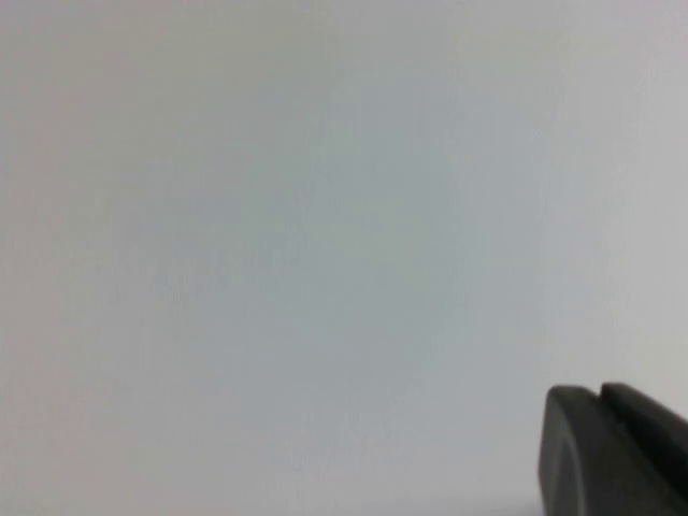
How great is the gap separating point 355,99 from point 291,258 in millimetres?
167

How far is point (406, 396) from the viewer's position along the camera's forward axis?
0.655 m

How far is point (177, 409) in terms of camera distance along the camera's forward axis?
25.71 inches

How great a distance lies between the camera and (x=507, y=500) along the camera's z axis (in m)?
0.646

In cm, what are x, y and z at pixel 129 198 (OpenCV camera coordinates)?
(-20.6, -6.7, 64.1)

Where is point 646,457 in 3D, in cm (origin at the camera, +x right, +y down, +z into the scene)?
(4.1, 2.5, 8.7)

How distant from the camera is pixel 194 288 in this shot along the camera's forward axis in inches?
25.73

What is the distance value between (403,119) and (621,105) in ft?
0.672

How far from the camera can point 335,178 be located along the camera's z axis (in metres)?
0.644

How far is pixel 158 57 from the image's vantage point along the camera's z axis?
23.42 inches

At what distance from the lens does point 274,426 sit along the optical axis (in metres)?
0.656

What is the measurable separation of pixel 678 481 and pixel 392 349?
575 millimetres

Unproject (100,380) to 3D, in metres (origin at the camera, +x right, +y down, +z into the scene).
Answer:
(-0.238, 0.113, 0.650)

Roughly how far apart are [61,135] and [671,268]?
60.4cm

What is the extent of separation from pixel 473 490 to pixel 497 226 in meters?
0.264

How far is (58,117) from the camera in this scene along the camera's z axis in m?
0.611

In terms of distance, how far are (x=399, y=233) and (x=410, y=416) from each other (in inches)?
7.26

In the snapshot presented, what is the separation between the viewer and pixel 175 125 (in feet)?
2.050
